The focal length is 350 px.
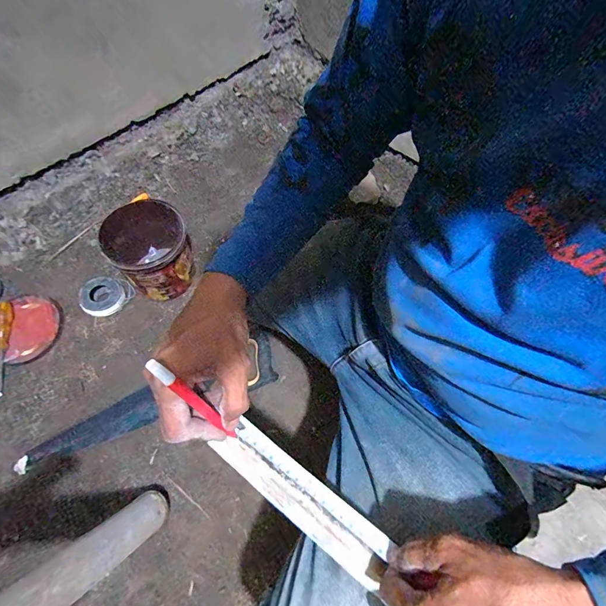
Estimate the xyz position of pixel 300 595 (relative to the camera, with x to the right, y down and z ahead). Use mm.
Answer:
(-2, 279, 334)

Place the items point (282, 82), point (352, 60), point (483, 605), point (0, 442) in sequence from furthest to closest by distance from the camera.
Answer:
1. point (282, 82)
2. point (0, 442)
3. point (352, 60)
4. point (483, 605)

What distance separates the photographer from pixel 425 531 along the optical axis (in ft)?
1.066

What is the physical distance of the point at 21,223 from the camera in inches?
32.46

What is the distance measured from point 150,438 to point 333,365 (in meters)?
0.416

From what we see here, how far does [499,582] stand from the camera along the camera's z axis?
218 mm

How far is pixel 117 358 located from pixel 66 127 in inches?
21.20

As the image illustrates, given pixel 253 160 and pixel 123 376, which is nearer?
pixel 123 376

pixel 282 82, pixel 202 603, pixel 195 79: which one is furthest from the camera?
pixel 282 82

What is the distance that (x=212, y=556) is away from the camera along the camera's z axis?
0.583m

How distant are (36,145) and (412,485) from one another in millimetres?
972

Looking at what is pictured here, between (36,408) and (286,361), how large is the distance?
496mm

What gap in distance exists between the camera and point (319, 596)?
32.6 cm

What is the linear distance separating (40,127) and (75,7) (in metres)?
0.256

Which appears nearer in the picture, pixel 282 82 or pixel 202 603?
pixel 202 603

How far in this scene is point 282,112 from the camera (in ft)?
3.365

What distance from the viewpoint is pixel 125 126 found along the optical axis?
2.940ft

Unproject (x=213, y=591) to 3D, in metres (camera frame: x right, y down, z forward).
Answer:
(-0.144, 0.464, 0.562)

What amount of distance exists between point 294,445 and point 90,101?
34.56 inches

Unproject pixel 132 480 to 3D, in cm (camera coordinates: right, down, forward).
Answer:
(-31.1, 32.4, 63.6)

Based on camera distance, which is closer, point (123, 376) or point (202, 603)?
point (202, 603)

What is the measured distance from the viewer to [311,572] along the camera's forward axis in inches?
13.48

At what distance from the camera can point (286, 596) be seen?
34.6 cm
